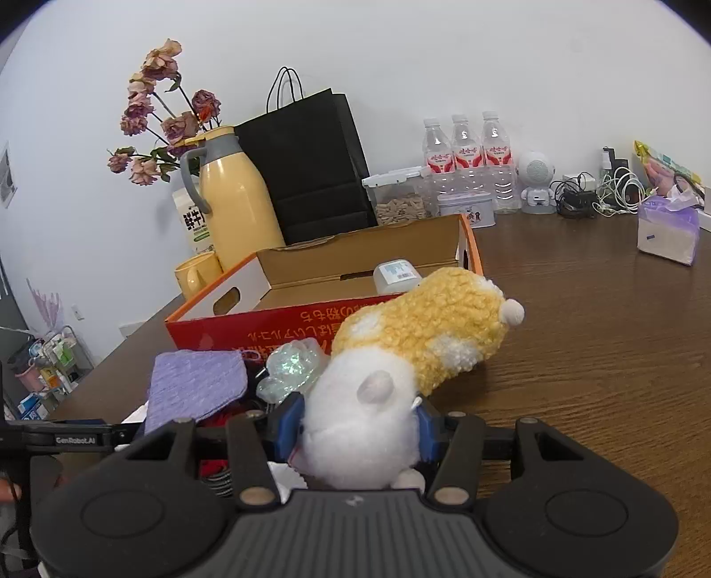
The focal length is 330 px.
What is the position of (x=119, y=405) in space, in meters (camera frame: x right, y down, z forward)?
(-0.309, 0.109, 0.340)

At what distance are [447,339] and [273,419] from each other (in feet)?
0.27

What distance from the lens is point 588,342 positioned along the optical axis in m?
0.24

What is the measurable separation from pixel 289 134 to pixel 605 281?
62.0 centimetres

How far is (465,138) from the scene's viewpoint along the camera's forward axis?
59.2 cm

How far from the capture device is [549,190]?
22.82 inches

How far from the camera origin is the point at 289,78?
60.9cm

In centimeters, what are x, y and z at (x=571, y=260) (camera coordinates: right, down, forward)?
(29.2, -8.2, 37.5)

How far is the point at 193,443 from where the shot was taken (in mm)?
75

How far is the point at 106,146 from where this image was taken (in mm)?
790

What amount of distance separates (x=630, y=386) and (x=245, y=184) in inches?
24.84

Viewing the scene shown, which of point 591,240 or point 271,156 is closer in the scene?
point 591,240

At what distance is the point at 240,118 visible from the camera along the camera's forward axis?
685mm

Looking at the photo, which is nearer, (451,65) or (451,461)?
(451,461)

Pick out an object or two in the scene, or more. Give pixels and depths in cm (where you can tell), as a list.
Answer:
- clear iridescent ball (291,367)
- tissue pack (667,231)
- white container (395,275): 28.0 cm
- red cardboard box (320,315): 26.9 cm

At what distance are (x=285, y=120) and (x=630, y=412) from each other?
71.6 centimetres

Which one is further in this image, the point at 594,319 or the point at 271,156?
the point at 271,156

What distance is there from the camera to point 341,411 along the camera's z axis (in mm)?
113
